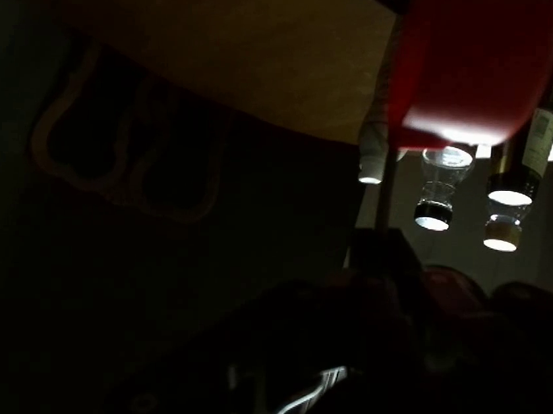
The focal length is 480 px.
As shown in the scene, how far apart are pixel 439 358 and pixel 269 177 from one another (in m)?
1.17

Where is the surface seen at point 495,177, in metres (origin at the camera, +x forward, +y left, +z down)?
(0.518, -0.236, -0.032)

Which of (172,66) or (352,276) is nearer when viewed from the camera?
(352,276)

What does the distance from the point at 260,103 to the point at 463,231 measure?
0.71m

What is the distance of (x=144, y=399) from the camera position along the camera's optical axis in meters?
0.09

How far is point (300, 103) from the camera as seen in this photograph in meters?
0.80

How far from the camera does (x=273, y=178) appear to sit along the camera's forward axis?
4.188 feet

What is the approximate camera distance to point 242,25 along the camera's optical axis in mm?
659

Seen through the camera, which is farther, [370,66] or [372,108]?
[370,66]

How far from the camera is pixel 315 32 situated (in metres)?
0.62

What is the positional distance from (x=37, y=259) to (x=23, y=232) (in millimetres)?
76

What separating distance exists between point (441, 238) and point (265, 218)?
466 mm

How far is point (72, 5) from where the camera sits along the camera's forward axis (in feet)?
2.52

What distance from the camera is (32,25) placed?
3.672 ft

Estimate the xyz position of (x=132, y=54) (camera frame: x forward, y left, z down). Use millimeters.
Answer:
(848, 250, -266)

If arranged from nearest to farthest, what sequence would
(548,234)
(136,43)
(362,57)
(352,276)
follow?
(352,276) → (362,57) → (136,43) → (548,234)

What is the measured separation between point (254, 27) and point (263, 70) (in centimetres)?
9.8

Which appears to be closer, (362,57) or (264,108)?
(362,57)

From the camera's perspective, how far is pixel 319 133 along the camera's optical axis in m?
0.87

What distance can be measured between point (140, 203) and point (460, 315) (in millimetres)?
1214

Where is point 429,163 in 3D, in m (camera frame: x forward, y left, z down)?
(0.562, -0.179, -0.051)

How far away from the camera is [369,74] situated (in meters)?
0.66

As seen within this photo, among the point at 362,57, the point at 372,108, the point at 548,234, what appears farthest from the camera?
the point at 548,234
